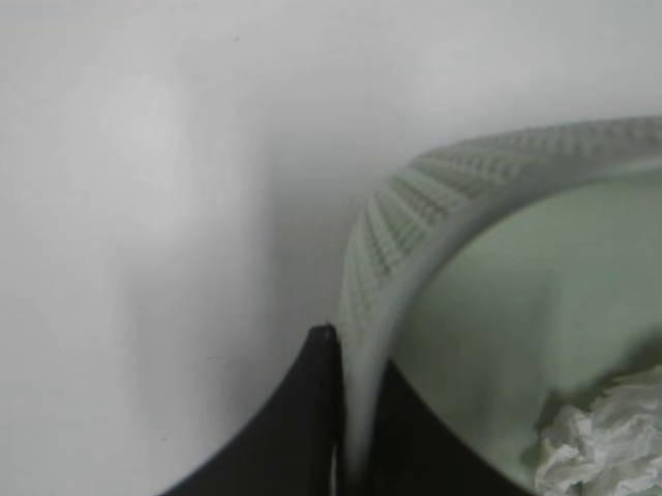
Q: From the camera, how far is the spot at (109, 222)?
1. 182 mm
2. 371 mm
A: 1
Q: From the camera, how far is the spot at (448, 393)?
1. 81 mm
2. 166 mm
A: 2
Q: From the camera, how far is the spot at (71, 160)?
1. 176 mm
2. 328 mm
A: 1
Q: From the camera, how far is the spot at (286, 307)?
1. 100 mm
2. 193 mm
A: 2
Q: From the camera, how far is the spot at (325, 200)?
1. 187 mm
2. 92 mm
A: 1
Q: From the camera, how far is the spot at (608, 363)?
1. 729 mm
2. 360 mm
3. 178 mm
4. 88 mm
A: 3
